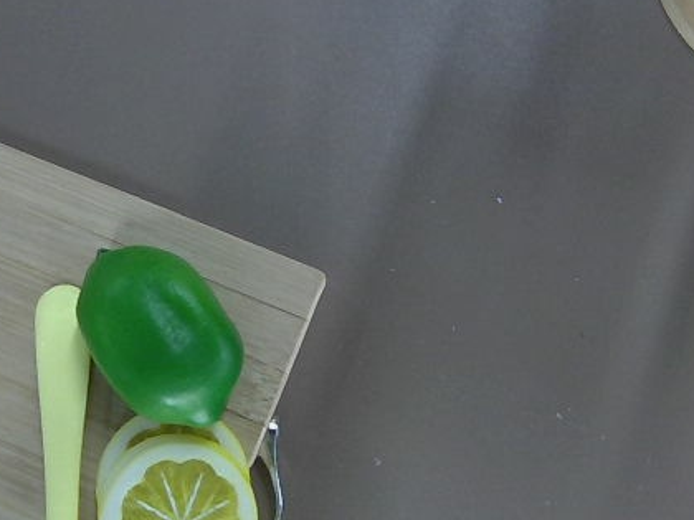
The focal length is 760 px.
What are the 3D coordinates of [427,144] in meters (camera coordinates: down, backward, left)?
(-0.049, -0.326, -0.034)

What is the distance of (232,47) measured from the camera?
0.327 metres

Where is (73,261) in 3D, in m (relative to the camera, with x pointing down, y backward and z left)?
(0.001, -0.301, 0.110)

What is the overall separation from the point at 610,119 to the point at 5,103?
25.8 cm

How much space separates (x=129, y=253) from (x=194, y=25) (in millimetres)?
116

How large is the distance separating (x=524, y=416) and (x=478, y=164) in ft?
0.348

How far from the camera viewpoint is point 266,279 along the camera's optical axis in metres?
0.302

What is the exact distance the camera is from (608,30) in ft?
1.100

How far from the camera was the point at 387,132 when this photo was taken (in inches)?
12.84

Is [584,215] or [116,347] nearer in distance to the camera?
[116,347]

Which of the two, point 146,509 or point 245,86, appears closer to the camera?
point 146,509

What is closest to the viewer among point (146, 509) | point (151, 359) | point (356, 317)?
point (151, 359)

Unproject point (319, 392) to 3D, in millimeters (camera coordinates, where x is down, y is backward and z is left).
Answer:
(54, -313, 11)

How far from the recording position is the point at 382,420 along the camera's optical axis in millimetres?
313

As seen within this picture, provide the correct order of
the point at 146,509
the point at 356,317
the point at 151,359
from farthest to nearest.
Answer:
1. the point at 356,317
2. the point at 146,509
3. the point at 151,359

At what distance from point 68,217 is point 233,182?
69mm

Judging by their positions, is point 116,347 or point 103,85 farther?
point 103,85

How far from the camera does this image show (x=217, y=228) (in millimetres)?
318

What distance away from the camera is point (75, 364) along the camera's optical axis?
288 mm

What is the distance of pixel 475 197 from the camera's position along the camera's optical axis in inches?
12.79

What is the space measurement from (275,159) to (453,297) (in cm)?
9.5

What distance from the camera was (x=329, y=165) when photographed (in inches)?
12.74

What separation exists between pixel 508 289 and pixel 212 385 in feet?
0.433
